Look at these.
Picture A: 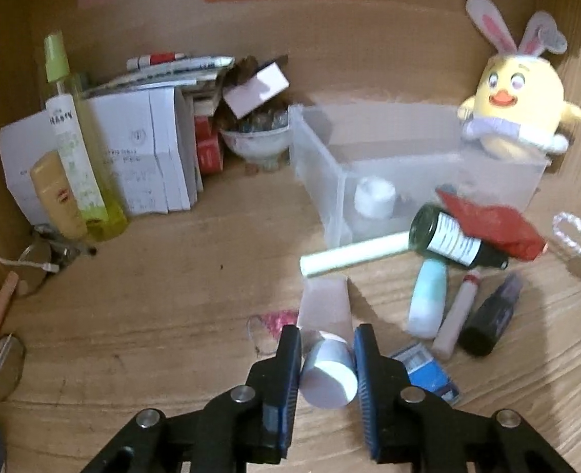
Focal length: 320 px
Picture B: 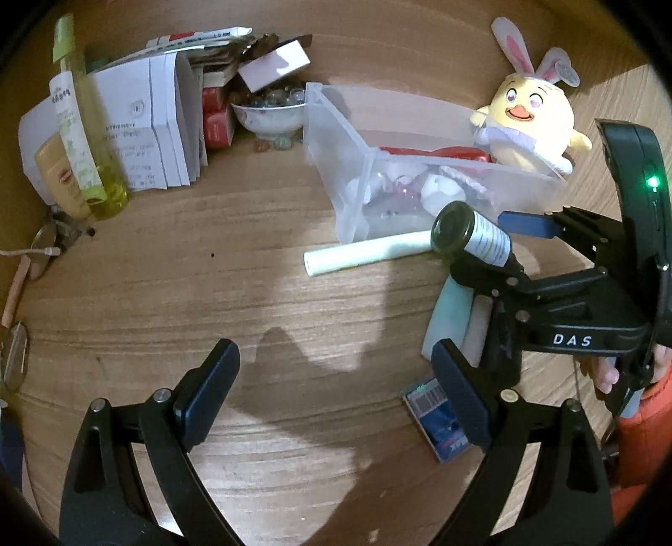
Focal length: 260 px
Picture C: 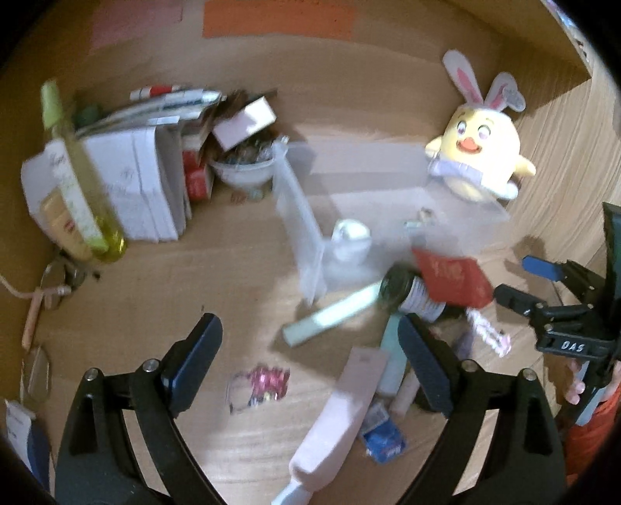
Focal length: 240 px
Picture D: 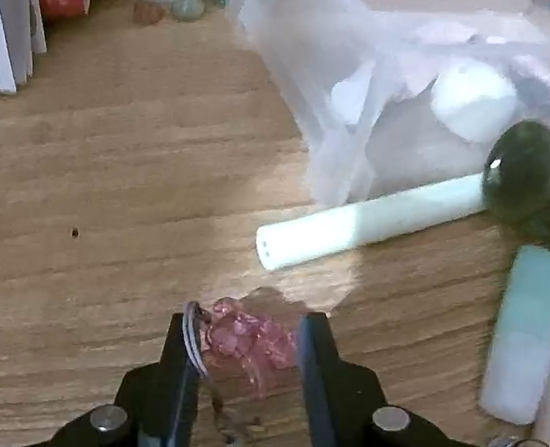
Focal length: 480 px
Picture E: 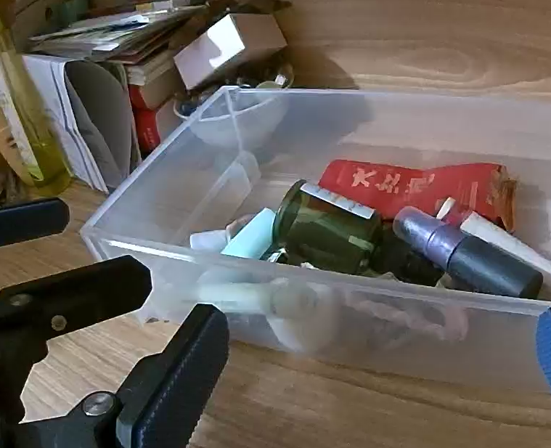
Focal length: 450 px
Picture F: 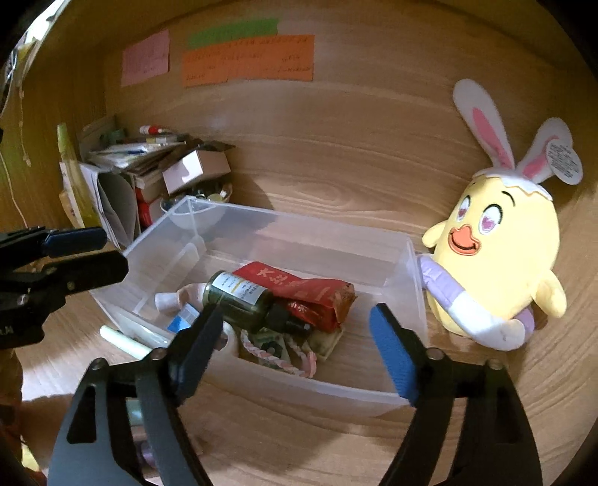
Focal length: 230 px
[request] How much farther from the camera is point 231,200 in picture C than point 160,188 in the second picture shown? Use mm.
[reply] 91
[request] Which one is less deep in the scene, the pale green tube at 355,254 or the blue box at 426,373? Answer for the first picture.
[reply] blue box
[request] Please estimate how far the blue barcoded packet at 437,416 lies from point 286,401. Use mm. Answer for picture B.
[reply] 80
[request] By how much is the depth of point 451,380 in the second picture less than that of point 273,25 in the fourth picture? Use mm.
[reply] 113
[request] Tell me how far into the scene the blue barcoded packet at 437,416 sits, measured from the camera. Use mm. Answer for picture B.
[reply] 114
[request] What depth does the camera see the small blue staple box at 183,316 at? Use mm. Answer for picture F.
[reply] 190
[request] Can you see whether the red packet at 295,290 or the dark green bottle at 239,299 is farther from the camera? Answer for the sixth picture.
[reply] red packet
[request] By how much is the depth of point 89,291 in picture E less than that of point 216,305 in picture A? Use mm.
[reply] 98
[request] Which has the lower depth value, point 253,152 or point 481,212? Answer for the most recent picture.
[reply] point 481,212
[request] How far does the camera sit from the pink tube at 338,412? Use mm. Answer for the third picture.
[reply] 134
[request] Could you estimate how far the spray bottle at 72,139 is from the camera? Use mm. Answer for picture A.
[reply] 229
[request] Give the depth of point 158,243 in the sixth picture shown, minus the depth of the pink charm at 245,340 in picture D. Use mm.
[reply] 92
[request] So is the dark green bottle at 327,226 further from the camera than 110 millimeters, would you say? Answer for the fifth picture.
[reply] yes
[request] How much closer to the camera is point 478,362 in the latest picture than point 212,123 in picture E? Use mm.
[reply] 143
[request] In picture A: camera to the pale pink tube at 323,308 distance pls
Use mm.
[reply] 161
